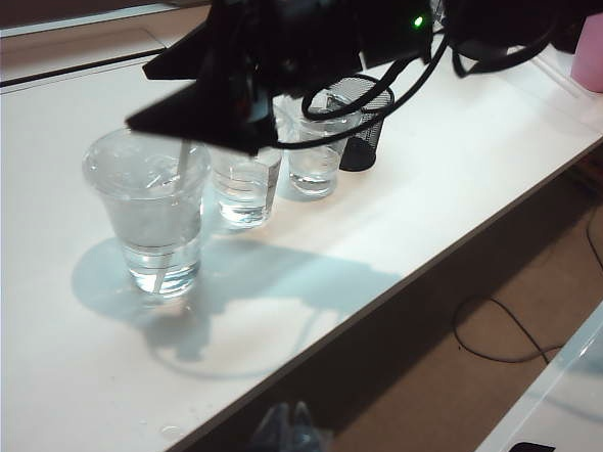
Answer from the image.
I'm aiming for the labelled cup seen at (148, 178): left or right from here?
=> From what I can see, left.
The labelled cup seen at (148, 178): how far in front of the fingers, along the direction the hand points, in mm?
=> It's 281mm.
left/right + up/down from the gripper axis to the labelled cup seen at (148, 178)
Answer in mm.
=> Go 142mm left and 58mm down.
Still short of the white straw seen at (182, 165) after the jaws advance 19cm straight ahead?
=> Yes
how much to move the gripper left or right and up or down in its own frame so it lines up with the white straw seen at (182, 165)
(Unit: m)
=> You'd move 0.120m left and 0.054m down.
